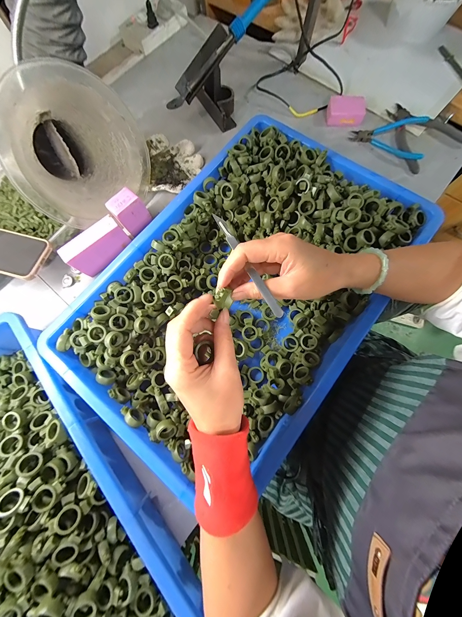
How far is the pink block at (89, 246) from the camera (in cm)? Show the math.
Edges: (69, 266), (121, 228)
Actual size ≈ 12.0 cm
Size in pixels = √((121 − 69)² + (266 − 228)²) = 64 px
Focal length ≈ 220 px
Depth = focal length × actual size ÷ size in pixels = 220 × 12.0 ÷ 64 = 41.2 cm
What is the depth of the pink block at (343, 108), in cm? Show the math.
Edges: (326, 110), (365, 110)
Actual size ≈ 9.0 cm
Size in pixels = 365 − 326 = 39 px
Depth = focal length × actual size ÷ size in pixels = 220 × 9.0 ÷ 39 = 50.8 cm
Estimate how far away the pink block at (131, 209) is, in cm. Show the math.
Edges: (114, 195), (143, 229)
Actual size ≈ 8.6 cm
Size in pixels = √((143 − 114)² + (229 − 195)²) = 45 px
Depth = focal length × actual size ÷ size in pixels = 220 × 8.6 ÷ 45 = 42.0 cm
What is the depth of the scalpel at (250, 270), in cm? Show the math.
Edges: (215, 214), (281, 317)
Actual size ≈ 13.1 cm
Size in pixels = √((281 − 215)² + (317 − 214)²) = 122 px
Depth = focal length × actual size ÷ size in pixels = 220 × 13.1 ÷ 122 = 23.6 cm
